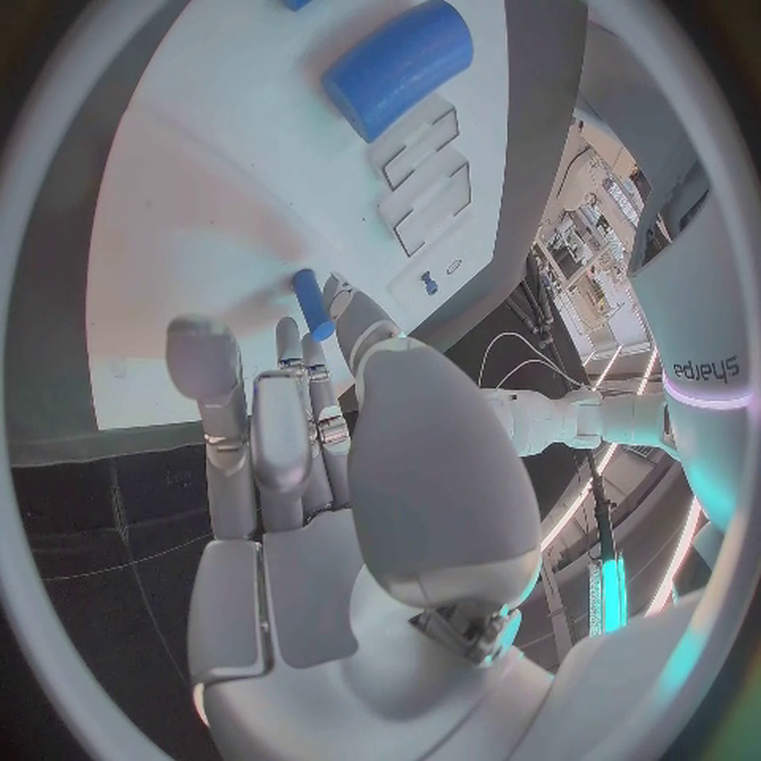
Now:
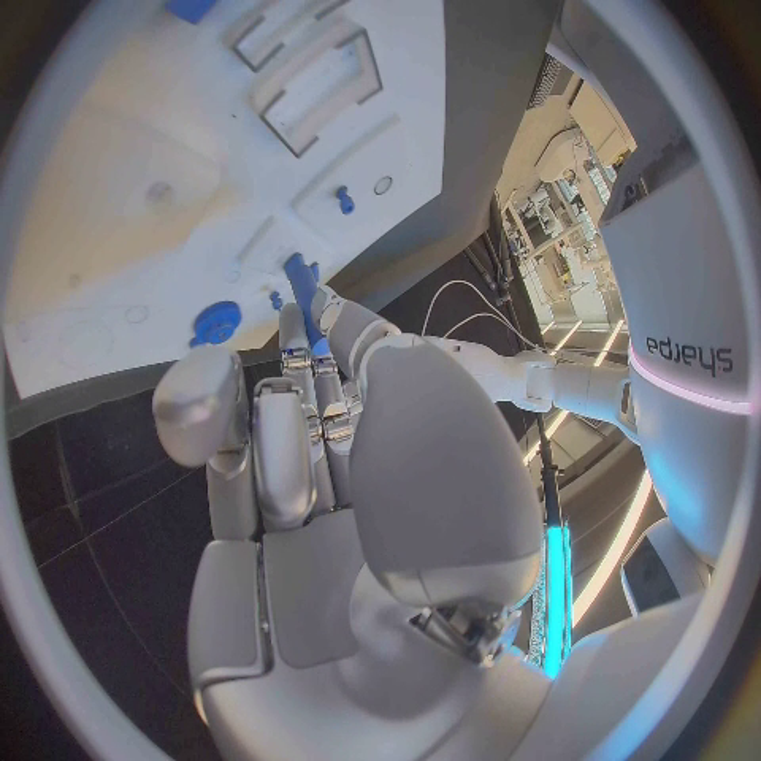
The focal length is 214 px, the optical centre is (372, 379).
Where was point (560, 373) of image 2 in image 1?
[606, 407]
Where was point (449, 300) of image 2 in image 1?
[500, 352]
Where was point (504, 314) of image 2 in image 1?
[549, 357]
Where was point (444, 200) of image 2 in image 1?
[493, 265]
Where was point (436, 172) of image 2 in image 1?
[490, 246]
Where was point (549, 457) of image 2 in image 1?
[601, 493]
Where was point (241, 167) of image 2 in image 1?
[361, 261]
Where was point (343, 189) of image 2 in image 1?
[427, 273]
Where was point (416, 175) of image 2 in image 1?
[476, 253]
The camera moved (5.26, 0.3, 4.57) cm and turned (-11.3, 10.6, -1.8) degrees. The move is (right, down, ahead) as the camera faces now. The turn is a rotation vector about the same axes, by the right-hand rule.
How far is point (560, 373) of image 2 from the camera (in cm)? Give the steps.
Same point in image 1: (606, 407)
Lens distortion: too large to triangulate
Estimated depth ≈ 36.2 cm
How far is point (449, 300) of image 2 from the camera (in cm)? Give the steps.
Same point in image 1: (500, 352)
Lens distortion: too large to triangulate
Estimated depth ≈ 66.6 cm
